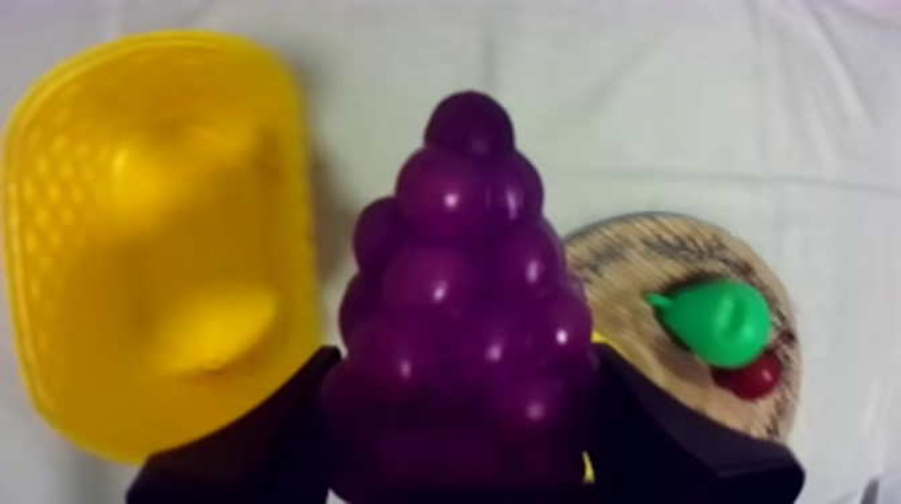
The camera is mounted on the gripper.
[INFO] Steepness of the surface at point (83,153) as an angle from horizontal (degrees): 85
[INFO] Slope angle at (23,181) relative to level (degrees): 83
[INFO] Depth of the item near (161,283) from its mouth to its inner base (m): 0.108
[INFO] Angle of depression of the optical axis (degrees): 83
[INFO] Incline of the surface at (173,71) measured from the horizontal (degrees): 88
